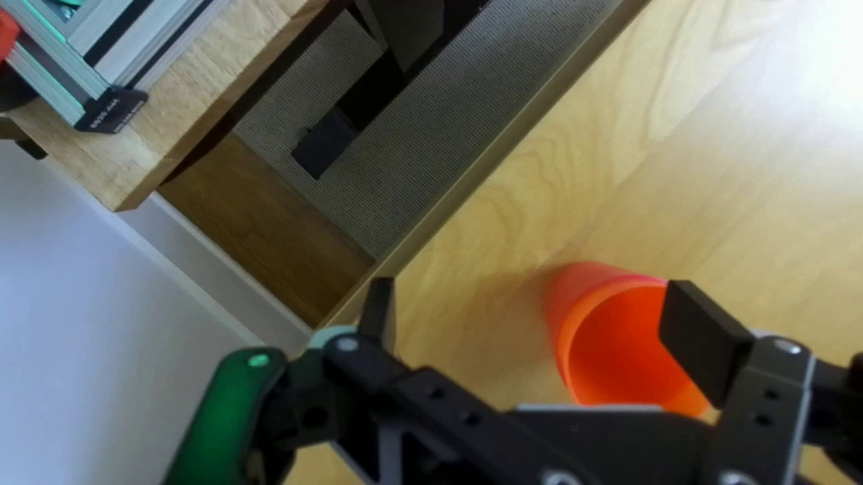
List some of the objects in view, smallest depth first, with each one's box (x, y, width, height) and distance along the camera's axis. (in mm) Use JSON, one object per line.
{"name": "wooden table", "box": [390, 0, 473, 408], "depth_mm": 315}
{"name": "orange plastic cup", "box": [544, 262, 165, 155], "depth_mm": 323}
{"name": "wooden table", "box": [10, 0, 318, 211], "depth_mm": 356}

